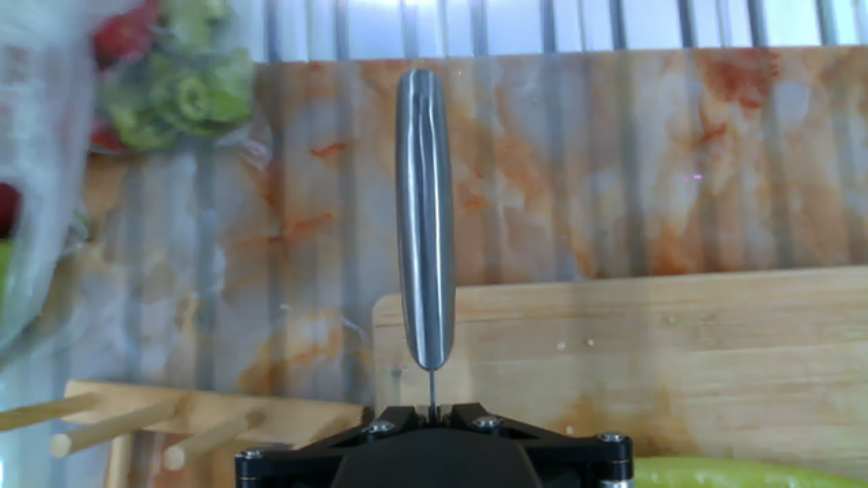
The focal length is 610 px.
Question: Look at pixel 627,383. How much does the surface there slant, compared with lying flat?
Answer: 1 deg

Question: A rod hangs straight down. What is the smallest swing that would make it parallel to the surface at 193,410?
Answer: 83 deg

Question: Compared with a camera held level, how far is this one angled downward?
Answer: 82 deg

